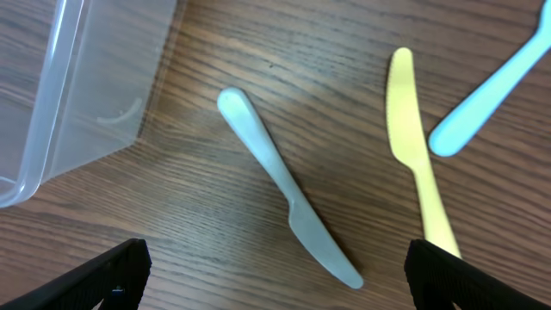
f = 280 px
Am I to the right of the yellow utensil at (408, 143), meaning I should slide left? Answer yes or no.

No

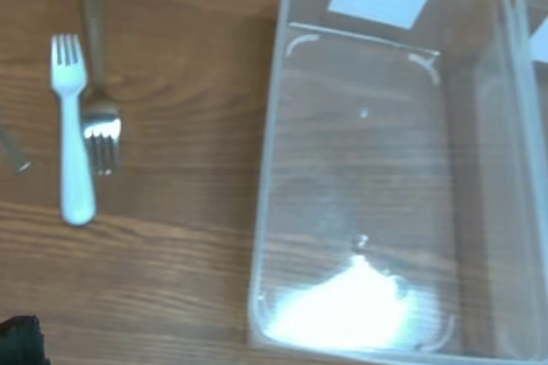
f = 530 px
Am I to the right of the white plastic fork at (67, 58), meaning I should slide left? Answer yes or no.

Yes

